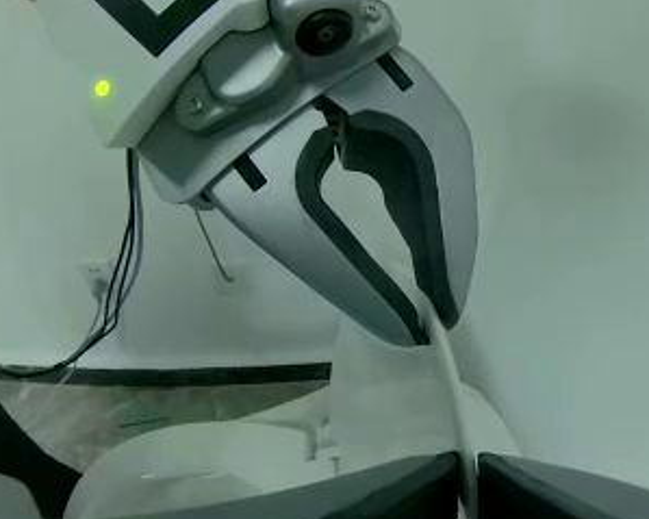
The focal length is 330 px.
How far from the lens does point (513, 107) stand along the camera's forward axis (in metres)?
0.543

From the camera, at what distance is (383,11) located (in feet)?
0.344

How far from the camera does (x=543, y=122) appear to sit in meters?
0.502

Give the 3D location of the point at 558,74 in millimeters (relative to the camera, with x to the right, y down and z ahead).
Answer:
(383, -357, 457)

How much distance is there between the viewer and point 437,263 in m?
0.122

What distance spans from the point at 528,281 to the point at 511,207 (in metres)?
0.166

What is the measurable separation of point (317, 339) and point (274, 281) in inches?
9.46

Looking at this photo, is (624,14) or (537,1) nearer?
(624,14)

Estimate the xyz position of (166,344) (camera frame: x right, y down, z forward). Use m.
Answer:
(-0.447, 0.217, 0.942)

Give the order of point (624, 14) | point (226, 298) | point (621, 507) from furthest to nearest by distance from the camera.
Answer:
point (226, 298) > point (624, 14) > point (621, 507)

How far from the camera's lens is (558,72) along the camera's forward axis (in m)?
0.456

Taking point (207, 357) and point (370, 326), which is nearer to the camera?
point (370, 326)

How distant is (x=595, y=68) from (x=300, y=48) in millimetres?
557

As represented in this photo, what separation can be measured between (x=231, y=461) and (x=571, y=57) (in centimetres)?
85.1

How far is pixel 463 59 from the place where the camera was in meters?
0.508

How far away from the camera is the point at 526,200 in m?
0.552

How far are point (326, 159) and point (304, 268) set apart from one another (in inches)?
1.64

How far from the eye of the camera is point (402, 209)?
5.83 inches

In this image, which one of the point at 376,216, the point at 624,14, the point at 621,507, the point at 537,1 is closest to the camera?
the point at 621,507

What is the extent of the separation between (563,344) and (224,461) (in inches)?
22.28

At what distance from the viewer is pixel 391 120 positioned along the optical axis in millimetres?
118

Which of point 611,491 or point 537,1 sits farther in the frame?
point 537,1

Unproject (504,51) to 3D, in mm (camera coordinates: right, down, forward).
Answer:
(282, -389, 486)
